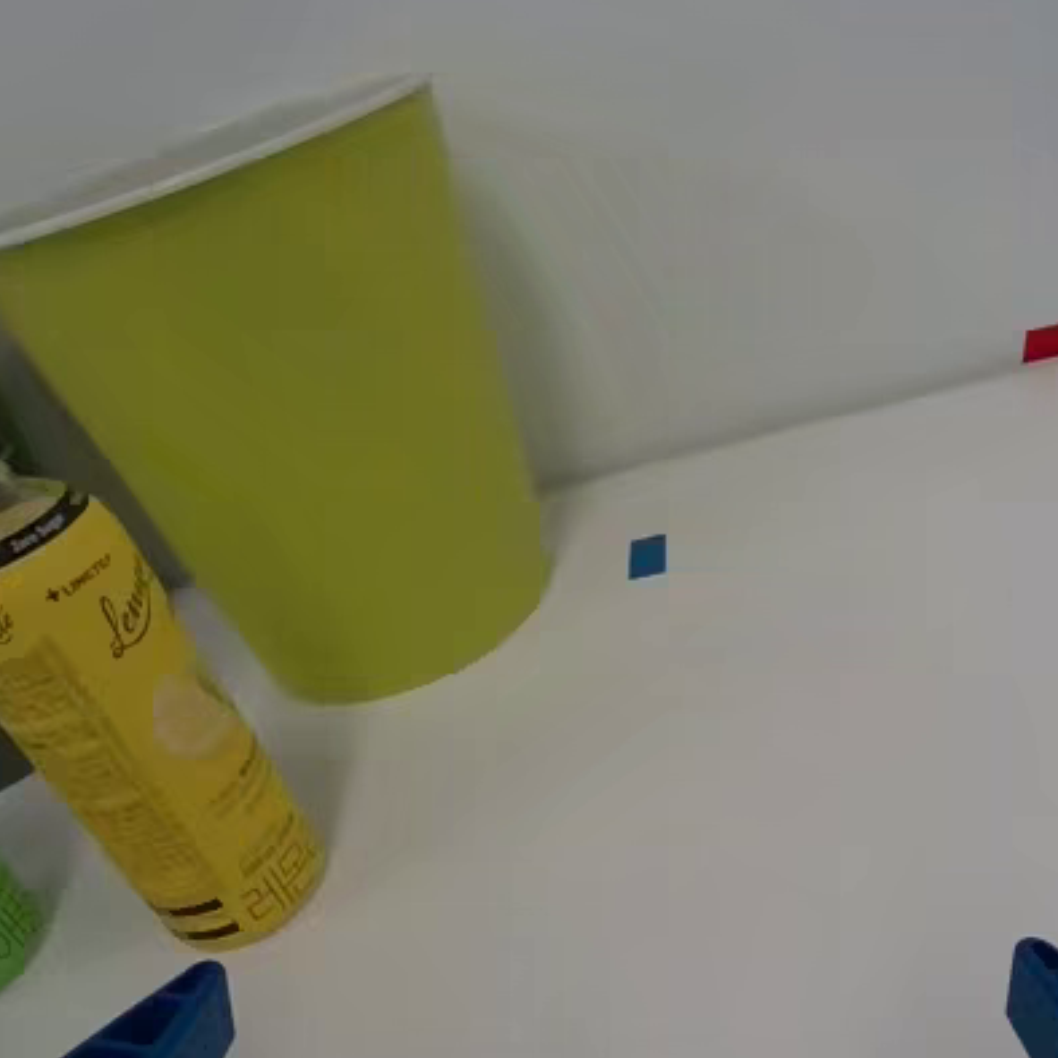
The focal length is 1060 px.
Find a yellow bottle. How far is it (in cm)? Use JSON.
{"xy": [76, 648], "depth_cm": 31.1}
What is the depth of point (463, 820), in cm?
41.2
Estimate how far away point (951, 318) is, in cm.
57.1
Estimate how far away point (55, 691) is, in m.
0.31
